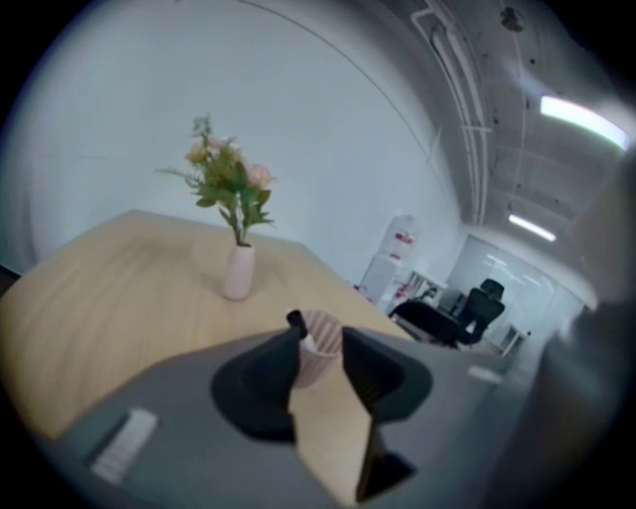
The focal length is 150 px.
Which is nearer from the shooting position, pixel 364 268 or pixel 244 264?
pixel 244 264

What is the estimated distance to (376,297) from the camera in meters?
1.51

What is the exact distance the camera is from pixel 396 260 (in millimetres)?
1456

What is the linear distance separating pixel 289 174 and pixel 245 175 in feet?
2.29

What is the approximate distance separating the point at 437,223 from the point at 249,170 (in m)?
3.23

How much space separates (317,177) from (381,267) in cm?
110.9

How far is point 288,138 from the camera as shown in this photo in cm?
70.3

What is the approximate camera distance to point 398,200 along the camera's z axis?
1.45 meters

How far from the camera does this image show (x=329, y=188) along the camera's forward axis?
3.212ft

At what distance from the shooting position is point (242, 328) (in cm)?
24.1

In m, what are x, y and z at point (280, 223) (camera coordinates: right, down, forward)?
(-0.244, -0.194, 0.899)

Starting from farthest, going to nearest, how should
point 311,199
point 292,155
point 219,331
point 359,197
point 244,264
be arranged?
point 359,197
point 311,199
point 292,155
point 244,264
point 219,331

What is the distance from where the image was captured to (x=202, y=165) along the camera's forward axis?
0.535 feet

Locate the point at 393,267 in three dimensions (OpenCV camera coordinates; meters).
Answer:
(0.733, 0.135, 1.418)

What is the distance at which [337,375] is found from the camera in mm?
219

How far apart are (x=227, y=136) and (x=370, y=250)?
4.799 feet

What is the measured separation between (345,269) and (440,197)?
2.25 metres

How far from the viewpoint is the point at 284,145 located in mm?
711

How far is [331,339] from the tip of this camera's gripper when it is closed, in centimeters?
12.7

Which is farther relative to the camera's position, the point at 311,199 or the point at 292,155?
the point at 311,199

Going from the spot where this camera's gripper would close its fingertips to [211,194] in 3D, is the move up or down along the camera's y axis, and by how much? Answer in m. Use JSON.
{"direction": "up", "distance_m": 0.147}

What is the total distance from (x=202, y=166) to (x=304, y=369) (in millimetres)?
312

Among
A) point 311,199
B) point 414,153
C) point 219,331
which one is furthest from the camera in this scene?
point 414,153

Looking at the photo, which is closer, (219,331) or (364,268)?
(219,331)

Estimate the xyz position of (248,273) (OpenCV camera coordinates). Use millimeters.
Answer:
(-144, 39, 285)

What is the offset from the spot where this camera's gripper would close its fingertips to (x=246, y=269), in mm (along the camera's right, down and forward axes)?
(-152, -23, 167)

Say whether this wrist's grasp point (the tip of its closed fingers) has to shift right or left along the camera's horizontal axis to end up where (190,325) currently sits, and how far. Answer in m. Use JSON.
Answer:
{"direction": "left", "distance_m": 0.226}
